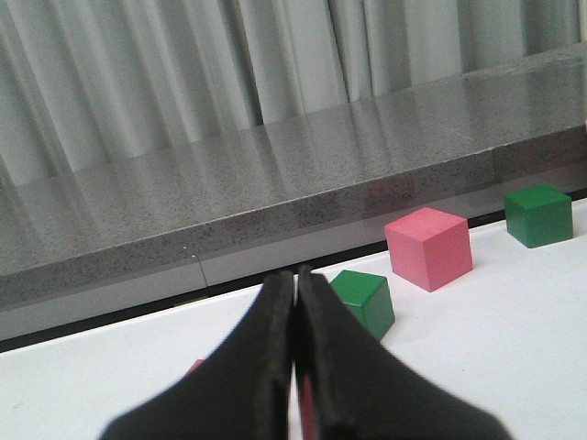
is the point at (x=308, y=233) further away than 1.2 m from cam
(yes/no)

No.

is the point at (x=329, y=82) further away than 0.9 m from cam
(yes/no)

Yes.

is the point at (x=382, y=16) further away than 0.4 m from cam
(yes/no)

Yes.

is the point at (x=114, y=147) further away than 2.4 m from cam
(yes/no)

No.

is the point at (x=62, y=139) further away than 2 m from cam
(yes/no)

No.

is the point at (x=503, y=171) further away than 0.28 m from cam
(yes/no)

Yes.

